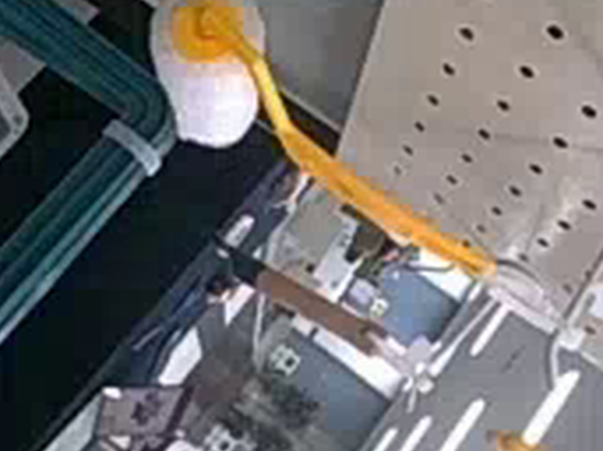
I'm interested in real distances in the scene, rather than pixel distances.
straight-line distance pixel (12, 269) to pixel (297, 22) - 30 centimeters
camera-to-pixel (502, 153) distance - 38 centimeters
camera range to pixel (51, 396) - 149 centimeters
